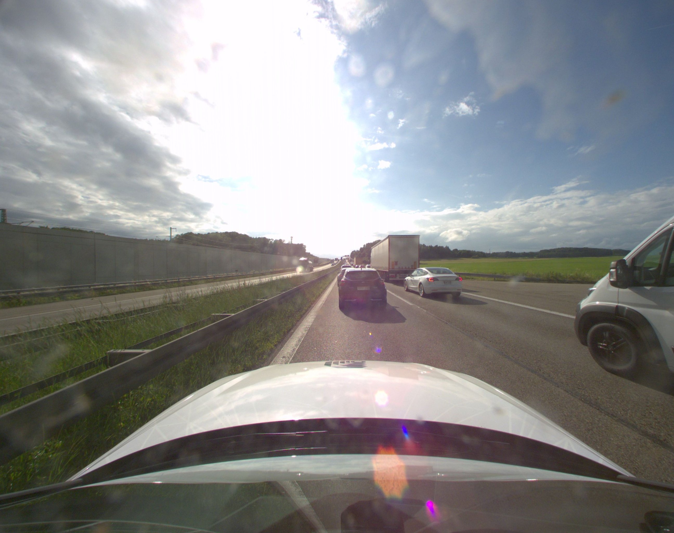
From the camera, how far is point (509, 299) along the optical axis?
427 inches

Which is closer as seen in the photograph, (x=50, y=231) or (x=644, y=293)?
(x=644, y=293)

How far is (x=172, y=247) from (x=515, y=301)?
4121 centimetres

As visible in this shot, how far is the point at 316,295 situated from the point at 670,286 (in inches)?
439

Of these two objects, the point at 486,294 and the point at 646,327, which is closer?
the point at 646,327

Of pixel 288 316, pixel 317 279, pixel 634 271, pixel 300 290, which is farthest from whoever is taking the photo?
pixel 317 279

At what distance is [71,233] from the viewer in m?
23.0

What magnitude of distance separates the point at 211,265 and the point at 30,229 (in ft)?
89.0

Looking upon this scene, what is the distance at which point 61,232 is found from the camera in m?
22.2

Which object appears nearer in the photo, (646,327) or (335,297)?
(646,327)

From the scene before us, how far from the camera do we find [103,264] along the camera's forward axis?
85.0 ft

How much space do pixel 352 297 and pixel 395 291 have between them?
6737 millimetres

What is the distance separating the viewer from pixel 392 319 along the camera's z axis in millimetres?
7237

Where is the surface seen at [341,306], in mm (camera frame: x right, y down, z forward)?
(-17, 1431, 8909)

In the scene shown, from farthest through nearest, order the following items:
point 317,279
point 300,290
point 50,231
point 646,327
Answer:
point 50,231 → point 317,279 → point 300,290 → point 646,327

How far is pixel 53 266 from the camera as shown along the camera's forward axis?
21.5m

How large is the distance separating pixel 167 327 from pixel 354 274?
608cm

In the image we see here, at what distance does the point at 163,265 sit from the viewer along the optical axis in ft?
113

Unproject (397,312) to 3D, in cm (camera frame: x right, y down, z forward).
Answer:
(184, 156, 838)

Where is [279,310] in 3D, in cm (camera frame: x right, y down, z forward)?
(-158, 115, 642)

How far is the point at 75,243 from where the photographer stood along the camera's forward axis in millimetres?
23291

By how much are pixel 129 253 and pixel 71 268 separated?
6.51 meters

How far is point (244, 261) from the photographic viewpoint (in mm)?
62091
